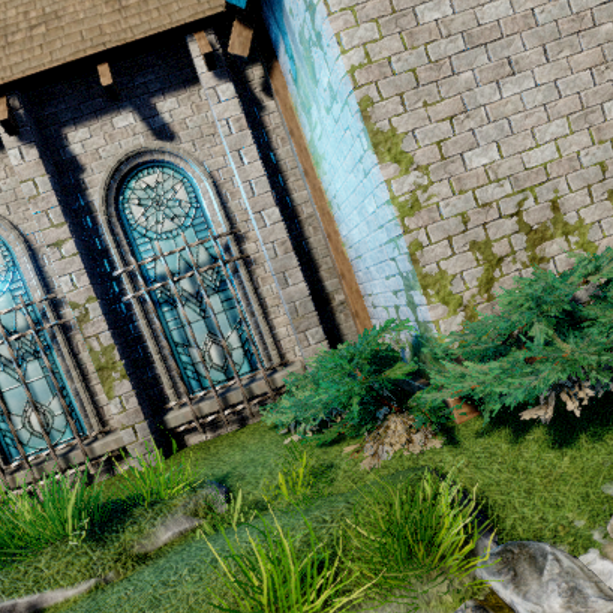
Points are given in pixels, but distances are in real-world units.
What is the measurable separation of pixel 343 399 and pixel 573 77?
4115 millimetres

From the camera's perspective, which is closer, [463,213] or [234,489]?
[463,213]

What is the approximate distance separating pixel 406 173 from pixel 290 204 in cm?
317

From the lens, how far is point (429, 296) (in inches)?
196

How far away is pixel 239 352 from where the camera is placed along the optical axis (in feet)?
25.6

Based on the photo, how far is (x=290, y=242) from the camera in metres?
7.39

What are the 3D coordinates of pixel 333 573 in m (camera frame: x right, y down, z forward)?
(0.18, 1.75, 3.06)

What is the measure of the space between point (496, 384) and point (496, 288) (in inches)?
66.4

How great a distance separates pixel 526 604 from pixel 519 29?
5201 millimetres

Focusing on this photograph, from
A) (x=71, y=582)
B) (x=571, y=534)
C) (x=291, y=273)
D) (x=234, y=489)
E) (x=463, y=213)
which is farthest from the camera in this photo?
(x=291, y=273)

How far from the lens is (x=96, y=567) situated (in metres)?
4.21

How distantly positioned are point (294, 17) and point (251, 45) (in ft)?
5.20

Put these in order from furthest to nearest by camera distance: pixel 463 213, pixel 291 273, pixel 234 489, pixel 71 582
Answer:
pixel 291 273
pixel 234 489
pixel 463 213
pixel 71 582

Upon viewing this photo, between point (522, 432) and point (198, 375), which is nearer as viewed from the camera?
point (522, 432)

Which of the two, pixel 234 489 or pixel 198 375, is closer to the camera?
pixel 234 489

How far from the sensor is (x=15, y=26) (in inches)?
303

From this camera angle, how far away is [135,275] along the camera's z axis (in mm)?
7568

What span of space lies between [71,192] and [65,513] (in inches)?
194

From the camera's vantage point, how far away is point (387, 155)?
492cm

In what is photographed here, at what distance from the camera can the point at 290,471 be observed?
5.13 metres

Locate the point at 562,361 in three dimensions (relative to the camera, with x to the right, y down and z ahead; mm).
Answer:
(1761, 387, 3302)

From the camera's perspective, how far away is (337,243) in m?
7.63

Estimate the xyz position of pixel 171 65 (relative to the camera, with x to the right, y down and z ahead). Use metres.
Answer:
(-2.11, -3.75, 7.65)
